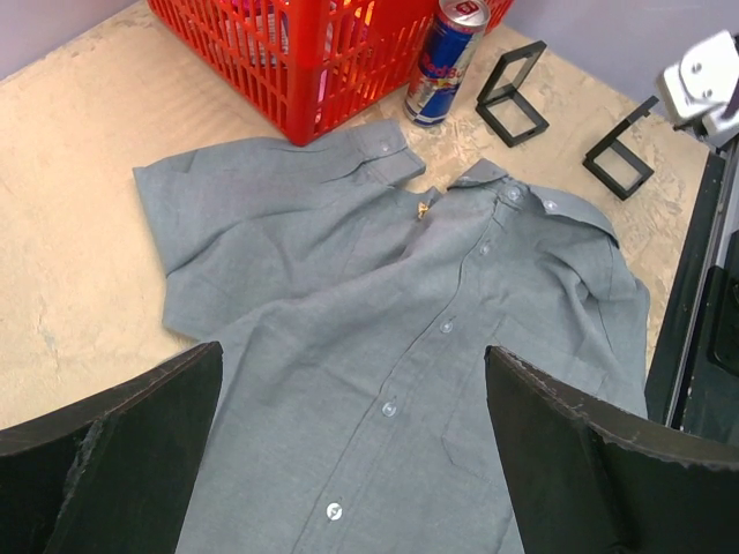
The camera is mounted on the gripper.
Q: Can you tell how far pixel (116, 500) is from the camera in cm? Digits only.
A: 8.7
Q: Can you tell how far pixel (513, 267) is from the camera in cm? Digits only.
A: 44.2
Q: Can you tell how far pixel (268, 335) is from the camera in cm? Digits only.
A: 33.8
